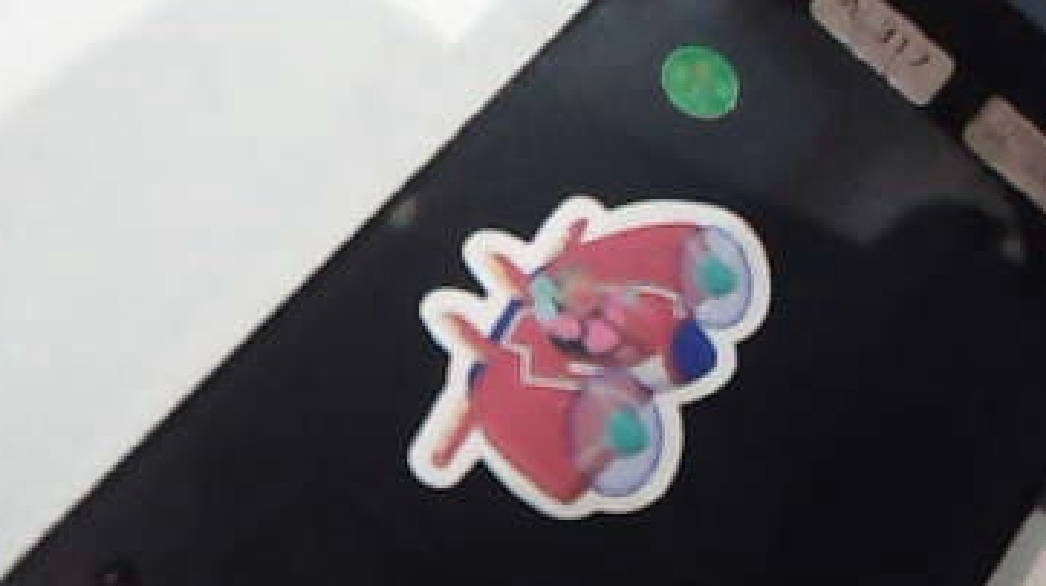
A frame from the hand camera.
How wide do my fingers need to spread to hold the cartoon sticker (centimetres)? Digits only.
Answer: 3.5
